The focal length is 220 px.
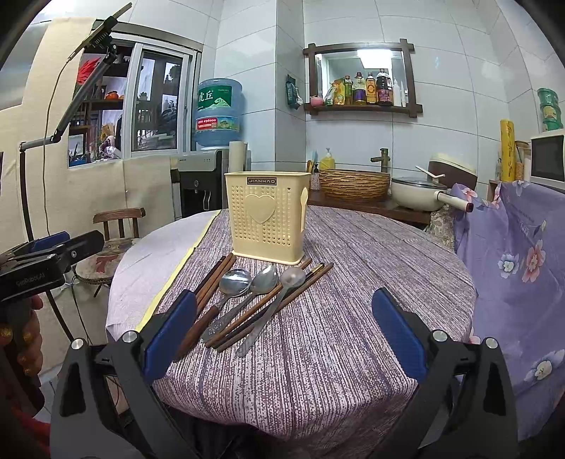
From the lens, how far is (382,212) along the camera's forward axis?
2.776ft

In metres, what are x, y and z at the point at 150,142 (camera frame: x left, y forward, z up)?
(0.736, 0.974, 0.475)

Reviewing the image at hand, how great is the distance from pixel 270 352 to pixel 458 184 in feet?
3.261

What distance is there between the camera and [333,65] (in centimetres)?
114.2

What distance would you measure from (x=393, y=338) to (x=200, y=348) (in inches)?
7.07

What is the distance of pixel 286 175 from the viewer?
322mm

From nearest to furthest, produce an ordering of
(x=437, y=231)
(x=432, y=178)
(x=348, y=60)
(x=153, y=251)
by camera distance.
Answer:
(x=153, y=251) < (x=437, y=231) < (x=432, y=178) < (x=348, y=60)

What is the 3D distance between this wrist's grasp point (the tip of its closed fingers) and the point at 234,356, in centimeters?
10.8

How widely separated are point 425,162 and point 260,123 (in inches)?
39.00

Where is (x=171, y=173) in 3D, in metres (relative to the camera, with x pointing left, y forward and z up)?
(0.626, 1.078, 0.306)

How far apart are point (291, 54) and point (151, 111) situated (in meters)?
0.916

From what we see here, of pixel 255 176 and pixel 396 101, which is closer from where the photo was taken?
pixel 255 176

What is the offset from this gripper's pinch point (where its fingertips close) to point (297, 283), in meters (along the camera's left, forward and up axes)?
(-0.018, 0.158, -0.038)

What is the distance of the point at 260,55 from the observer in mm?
965

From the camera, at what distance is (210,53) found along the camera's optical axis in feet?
3.497

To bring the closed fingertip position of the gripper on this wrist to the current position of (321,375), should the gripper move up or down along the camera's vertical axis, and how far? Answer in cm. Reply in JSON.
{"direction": "down", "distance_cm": 9.2}

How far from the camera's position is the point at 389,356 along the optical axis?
167mm

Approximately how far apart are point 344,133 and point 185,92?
1.038 metres

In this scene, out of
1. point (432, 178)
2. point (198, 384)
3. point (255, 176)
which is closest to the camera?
point (198, 384)

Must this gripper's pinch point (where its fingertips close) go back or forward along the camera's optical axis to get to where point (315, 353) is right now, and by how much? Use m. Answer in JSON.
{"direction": "forward", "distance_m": 0.053}

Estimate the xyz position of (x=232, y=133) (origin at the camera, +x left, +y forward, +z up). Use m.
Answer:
(0.268, 1.055, 0.498)

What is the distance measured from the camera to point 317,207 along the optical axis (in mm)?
834

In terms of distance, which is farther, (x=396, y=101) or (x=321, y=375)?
(x=396, y=101)

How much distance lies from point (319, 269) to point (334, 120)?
1.230 m

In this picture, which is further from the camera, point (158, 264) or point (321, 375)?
point (158, 264)

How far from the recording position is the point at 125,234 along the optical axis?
0.790m

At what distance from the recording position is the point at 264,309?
24.6 cm
